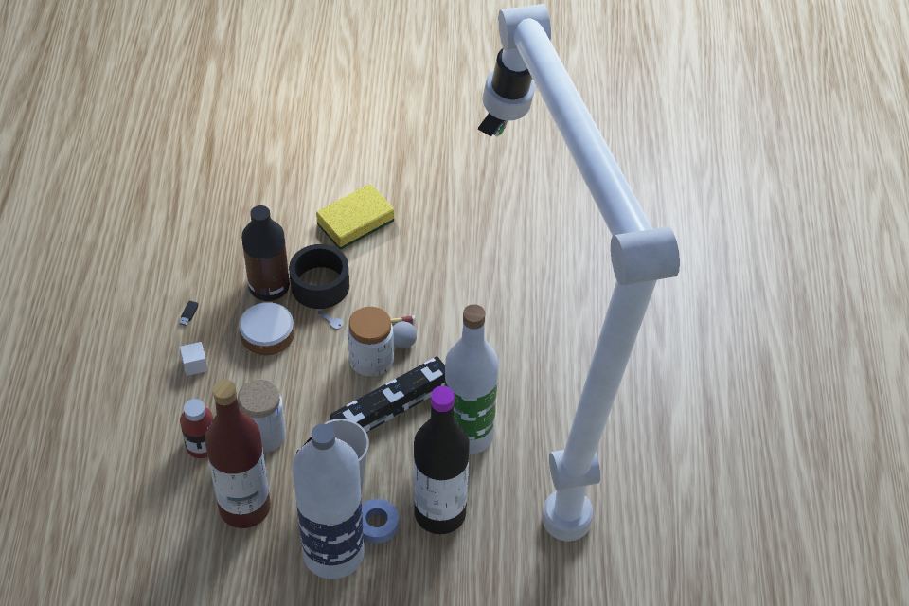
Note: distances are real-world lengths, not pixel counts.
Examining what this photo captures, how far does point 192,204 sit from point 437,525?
29.68 inches

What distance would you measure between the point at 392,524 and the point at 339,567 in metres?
0.106

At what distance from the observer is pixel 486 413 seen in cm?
228.2

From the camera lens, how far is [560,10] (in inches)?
116.53

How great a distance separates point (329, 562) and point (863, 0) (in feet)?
5.113

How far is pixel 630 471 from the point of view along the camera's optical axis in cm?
234.5

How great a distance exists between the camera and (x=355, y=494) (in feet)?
6.848

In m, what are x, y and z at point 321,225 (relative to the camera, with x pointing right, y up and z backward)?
(-0.221, 0.128, -2.613)

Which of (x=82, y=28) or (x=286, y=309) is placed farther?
(x=82, y=28)

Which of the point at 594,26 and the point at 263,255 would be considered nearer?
the point at 263,255

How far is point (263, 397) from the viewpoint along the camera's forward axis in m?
2.283

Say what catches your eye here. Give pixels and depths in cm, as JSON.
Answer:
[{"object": "sponge", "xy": [355, 216], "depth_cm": 259.9}]

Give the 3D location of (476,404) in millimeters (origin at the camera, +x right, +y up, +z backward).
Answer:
(32, -146, -2253)

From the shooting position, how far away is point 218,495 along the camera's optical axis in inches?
87.71

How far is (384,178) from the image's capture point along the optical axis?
269.4cm

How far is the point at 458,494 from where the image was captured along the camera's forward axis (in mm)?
2204

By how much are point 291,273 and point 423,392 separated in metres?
0.301

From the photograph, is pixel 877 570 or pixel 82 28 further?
pixel 82 28
